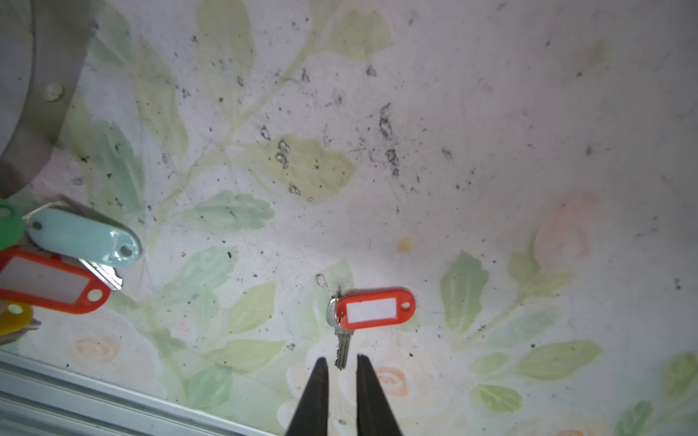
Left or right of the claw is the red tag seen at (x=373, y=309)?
Right
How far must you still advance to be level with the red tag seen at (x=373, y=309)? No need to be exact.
5 centimeters
